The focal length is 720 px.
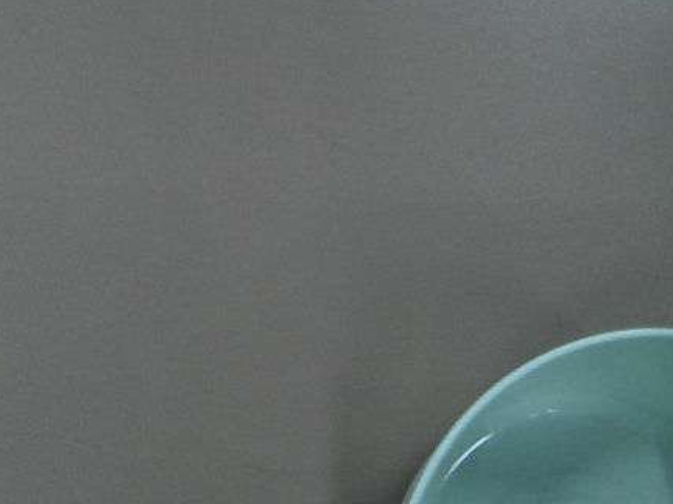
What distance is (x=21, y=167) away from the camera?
0.604 feet

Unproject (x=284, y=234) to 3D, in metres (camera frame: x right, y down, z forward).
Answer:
(-0.014, -0.005, 0.191)

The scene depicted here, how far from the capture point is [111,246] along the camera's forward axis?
7.21 inches

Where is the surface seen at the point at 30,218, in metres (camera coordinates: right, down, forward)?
(-0.077, -0.008, 0.181)

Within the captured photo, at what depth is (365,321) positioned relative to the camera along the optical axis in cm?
18.9

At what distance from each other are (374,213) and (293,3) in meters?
0.065

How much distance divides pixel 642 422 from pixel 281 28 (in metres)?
0.143

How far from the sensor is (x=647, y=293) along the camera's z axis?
0.205 metres

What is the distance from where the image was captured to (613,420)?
18.7 centimetres

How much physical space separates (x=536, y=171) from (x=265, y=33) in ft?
0.282

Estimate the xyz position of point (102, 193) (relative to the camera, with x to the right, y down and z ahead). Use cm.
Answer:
(-6.0, -1.5, 18.6)

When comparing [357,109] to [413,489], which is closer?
[413,489]

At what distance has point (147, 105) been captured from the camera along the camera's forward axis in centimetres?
19.3

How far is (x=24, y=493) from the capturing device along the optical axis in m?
0.167

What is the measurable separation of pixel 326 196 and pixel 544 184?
2.48 inches

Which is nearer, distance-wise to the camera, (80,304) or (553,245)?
(80,304)

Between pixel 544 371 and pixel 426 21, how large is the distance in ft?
0.348

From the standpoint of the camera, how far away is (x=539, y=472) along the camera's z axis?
0.613 ft

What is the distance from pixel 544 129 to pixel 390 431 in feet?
0.320

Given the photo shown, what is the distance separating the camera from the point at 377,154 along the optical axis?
20.1 centimetres

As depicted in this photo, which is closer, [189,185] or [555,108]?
[189,185]
